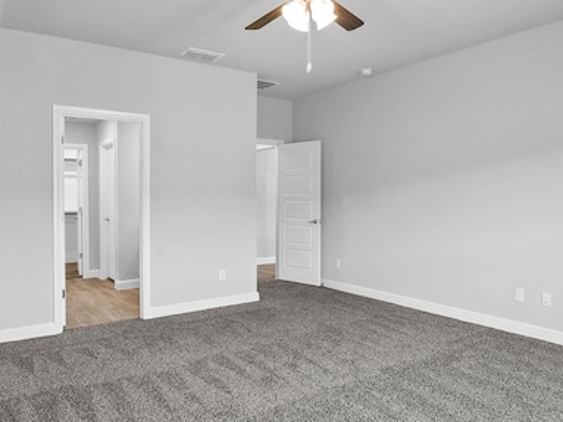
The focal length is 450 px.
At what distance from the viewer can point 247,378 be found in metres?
3.14

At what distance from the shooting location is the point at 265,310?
16.2 ft

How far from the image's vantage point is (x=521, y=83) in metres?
4.10

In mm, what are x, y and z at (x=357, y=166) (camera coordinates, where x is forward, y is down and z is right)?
(5766, -572, 981)

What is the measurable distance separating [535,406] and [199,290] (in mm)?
3301

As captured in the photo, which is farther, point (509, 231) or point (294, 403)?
point (509, 231)

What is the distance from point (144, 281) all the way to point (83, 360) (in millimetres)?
1238

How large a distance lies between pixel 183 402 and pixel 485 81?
390cm

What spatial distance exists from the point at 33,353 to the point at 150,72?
2.82 metres

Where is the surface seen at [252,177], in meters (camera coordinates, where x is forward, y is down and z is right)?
(5.33, -0.41, -0.35)

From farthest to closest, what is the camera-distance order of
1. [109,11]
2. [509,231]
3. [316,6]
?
[509,231], [109,11], [316,6]

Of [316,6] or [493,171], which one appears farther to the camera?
[493,171]

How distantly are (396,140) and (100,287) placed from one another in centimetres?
442

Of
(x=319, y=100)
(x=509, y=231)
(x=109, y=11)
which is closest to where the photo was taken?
(x=109, y=11)

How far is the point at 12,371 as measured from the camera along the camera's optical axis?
323cm

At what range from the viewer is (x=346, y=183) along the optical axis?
5.95m

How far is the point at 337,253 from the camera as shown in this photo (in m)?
6.10

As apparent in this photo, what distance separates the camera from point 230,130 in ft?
17.0

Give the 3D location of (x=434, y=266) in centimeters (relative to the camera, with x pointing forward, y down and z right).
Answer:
(490, 60, 165)

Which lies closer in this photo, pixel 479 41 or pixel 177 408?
pixel 177 408

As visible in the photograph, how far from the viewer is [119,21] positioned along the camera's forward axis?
3.67 meters

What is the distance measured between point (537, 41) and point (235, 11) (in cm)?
267

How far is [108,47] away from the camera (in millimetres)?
4316
